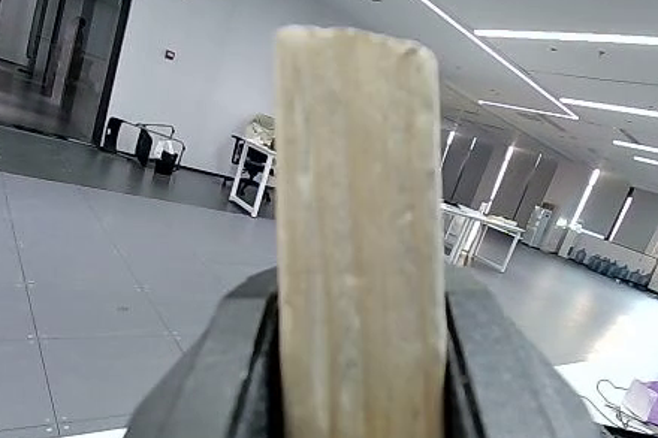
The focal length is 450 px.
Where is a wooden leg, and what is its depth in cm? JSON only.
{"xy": [358, 93], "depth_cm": 6.5}
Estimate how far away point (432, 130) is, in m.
0.066
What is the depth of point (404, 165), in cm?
6.5
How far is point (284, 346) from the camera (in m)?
0.065
